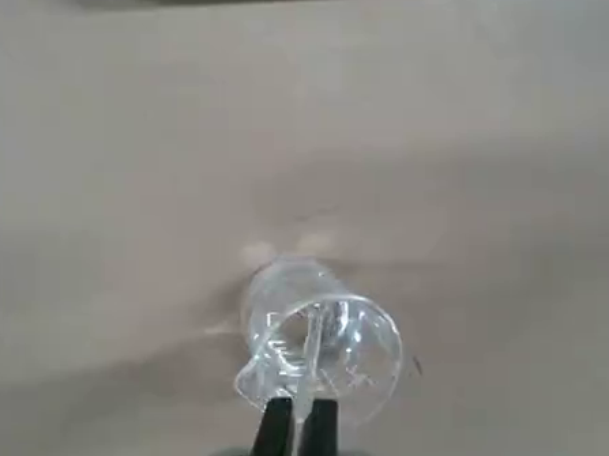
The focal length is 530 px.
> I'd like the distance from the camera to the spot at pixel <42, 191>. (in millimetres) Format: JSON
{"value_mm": 234}
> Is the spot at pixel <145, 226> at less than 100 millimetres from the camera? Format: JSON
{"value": false}
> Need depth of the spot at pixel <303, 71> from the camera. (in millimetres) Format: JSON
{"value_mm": 248}
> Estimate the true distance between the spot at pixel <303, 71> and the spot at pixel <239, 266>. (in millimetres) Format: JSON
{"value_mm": 96}
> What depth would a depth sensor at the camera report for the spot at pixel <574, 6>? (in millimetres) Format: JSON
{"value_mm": 271}
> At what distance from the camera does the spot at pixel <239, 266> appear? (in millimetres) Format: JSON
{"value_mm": 257}
